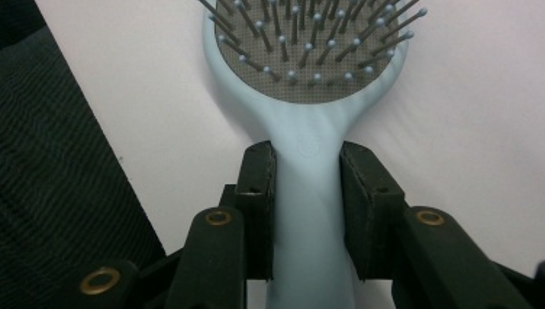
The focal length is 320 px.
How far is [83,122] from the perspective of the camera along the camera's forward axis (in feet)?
0.729

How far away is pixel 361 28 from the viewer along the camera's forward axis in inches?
3.70

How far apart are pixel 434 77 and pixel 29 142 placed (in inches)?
9.72

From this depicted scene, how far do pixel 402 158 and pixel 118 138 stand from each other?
12.1cm

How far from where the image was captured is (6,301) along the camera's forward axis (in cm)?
20.0

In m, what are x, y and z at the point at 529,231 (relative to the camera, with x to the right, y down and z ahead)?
(0.111, 0.033, 0.133)

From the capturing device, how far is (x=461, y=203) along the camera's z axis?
0.134 meters

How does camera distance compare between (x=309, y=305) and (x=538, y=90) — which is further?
(x=538, y=90)

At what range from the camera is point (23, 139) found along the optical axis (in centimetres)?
21.1

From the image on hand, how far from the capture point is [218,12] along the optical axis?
9.5 cm

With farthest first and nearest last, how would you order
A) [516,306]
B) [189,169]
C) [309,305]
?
1. [189,169]
2. [309,305]
3. [516,306]

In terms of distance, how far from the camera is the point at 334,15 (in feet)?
0.304

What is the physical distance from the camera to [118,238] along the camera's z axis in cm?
22.0

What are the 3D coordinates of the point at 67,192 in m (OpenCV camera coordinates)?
(-0.136, 0.025, 0.212)

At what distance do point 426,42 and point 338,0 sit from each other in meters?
0.070

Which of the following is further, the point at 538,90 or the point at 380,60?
the point at 538,90

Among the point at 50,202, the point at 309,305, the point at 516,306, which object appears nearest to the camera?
the point at 516,306

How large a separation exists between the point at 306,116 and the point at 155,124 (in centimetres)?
7.2

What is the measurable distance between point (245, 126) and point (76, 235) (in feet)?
0.521

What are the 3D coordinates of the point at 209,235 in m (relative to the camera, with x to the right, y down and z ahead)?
(-0.012, 0.016, 0.063)

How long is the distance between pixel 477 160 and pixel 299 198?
94mm

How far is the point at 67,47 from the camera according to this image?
136mm

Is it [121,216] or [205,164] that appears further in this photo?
[121,216]
